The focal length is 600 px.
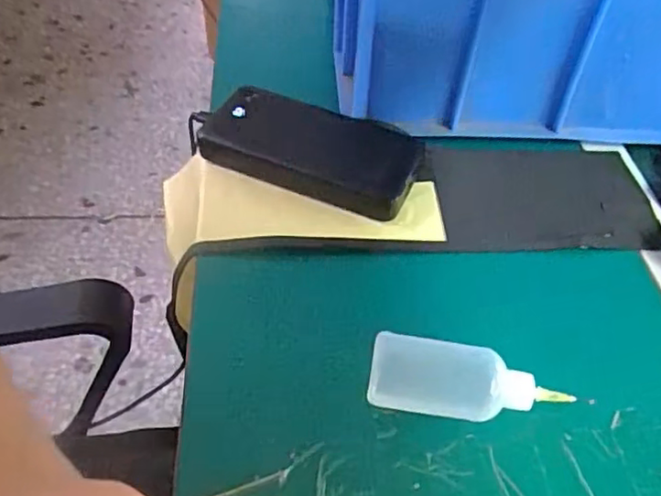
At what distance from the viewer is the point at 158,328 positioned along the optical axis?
1249 millimetres

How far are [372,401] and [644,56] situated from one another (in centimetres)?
34.6

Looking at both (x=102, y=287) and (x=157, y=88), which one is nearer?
(x=102, y=287)

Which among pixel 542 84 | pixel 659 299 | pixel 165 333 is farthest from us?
pixel 165 333

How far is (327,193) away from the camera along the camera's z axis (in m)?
0.420

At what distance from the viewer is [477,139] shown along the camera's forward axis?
0.476m

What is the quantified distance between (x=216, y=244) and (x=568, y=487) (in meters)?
0.251

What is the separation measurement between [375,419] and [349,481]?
1.37 inches

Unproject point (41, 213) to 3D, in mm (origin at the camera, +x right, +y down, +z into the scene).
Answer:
(-672, -81, 1481)

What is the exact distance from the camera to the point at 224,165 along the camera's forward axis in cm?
44.9

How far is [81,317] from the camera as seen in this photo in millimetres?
557

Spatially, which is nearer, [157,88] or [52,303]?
[52,303]

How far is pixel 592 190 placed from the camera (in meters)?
0.437

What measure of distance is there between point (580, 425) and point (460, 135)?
245mm

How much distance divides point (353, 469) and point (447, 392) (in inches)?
2.39

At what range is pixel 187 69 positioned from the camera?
2.000m

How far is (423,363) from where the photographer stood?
1.022 feet

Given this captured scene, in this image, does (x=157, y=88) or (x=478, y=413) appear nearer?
(x=478, y=413)

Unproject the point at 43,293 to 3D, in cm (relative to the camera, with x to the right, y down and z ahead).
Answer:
(-25.4, 4.0, 56.3)

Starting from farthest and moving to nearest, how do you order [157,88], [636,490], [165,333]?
[157,88], [165,333], [636,490]

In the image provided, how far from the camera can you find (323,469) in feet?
0.989

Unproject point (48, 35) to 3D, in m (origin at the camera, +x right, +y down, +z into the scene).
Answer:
(-0.972, -0.737, 2.184)
